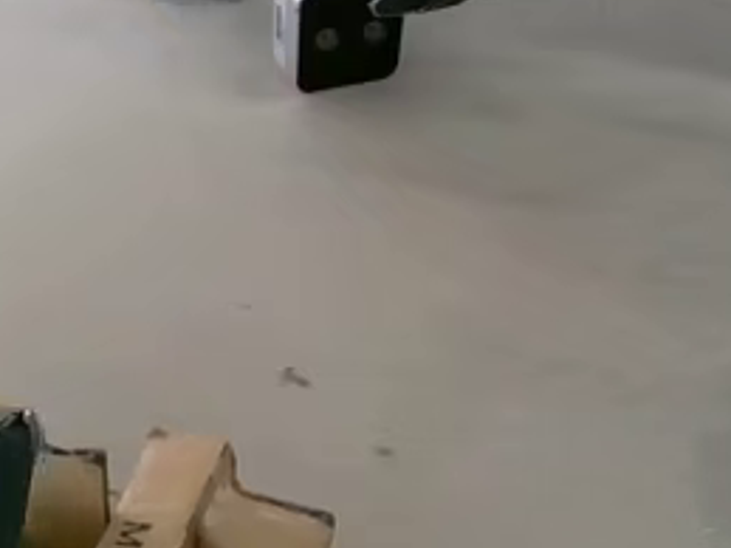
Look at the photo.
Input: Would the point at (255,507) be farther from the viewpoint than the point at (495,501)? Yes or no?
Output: No
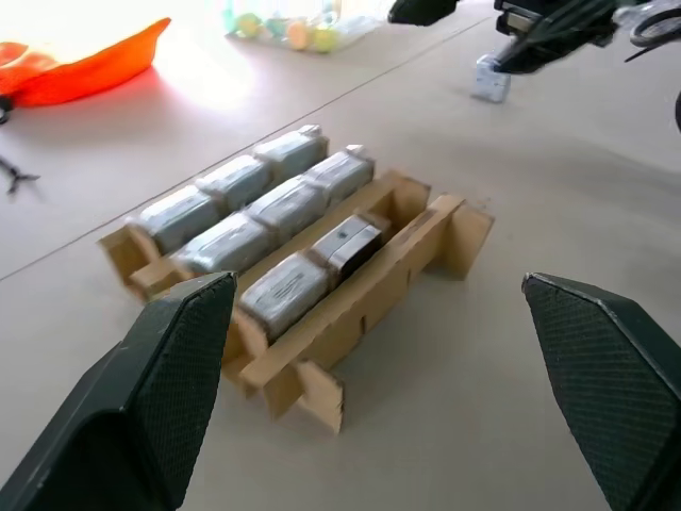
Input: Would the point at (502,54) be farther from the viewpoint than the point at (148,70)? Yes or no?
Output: No
